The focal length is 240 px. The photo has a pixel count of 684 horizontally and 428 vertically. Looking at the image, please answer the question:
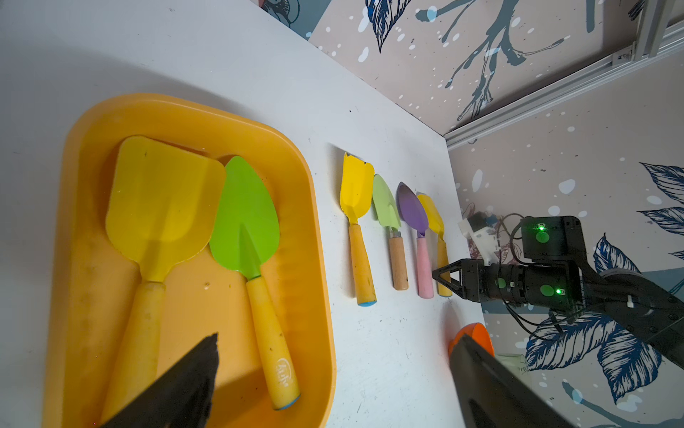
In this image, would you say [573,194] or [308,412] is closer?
[308,412]

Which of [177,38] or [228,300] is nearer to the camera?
[228,300]

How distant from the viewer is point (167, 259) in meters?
0.183

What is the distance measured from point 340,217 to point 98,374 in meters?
0.264

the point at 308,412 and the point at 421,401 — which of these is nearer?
the point at 308,412

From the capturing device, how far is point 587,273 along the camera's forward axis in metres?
0.310

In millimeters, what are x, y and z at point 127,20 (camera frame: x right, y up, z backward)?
(-191, 160, -217)

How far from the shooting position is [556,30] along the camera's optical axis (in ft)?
1.623

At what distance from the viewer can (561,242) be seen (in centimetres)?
32.7

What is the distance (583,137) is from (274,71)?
720 mm

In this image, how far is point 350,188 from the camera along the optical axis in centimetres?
35.1

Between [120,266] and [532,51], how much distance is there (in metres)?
0.793

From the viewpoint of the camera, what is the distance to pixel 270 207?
251 millimetres

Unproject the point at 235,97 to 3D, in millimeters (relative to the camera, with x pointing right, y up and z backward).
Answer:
(-118, 120, -275)

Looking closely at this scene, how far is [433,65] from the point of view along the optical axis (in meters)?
0.540

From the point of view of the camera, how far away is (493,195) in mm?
705

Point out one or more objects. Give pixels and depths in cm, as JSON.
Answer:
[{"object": "green pointed shovel", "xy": [244, 222], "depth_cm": 23.1}, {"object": "yellow flat-bladed shovel", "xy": [162, 207], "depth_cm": 18.4}]

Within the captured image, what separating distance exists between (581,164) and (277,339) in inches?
30.01
